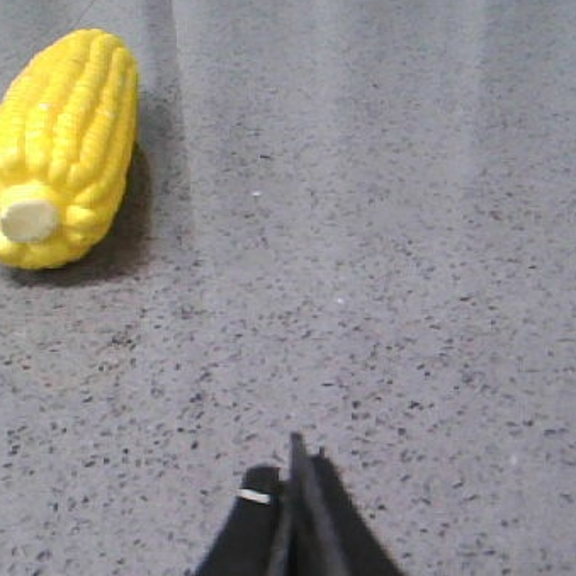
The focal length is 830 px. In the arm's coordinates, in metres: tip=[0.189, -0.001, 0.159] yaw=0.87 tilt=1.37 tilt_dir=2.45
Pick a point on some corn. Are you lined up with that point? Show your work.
Corn: pixel (43, 169)
Where the gripper would land if it went straight down: below the picture
Offset right in the picture ~ -0.074 m
Offset up in the picture ~ 0.147 m
Picture right, in the arm's axes = (cos(yaw), sin(yaw)) = (cos(0.87), sin(0.87)) = (0.645, 0.764)
Picture up, in the arm's axes = (-sin(yaw), cos(yaw)) = (-0.764, 0.645)
Move = offset right * picture right + offset up * picture up = -0.074 * (0.645, 0.764) + 0.147 * (-0.764, 0.645) = (-0.160, 0.038) m
Goal = tip + move = (0.189, -0.001) + (-0.160, 0.038) = (0.029, 0.037) m
Distance to move = sqrt((-0.160)**2 + 0.038**2) = 0.164 m
Lined up (within 0.02 m)? 0.164 >= 0.02, so no
